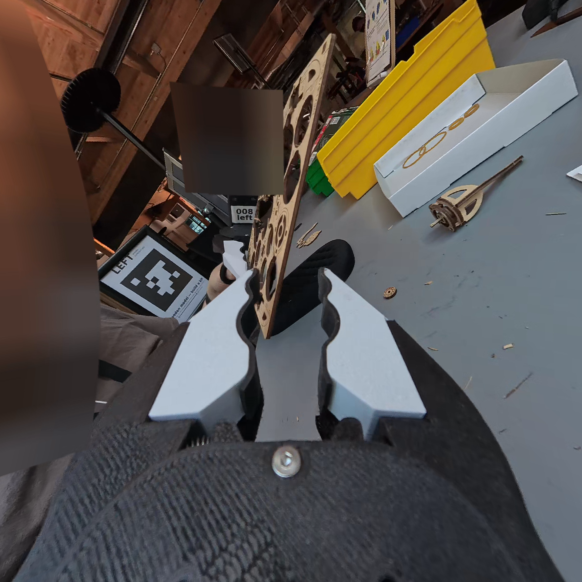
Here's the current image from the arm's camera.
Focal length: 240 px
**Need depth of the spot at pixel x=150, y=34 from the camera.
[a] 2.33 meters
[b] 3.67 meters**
[b] 3.67 meters

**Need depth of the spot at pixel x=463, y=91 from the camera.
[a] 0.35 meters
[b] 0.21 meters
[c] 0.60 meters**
[a] 0.35 meters

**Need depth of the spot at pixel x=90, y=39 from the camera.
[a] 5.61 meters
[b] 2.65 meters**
[b] 2.65 meters

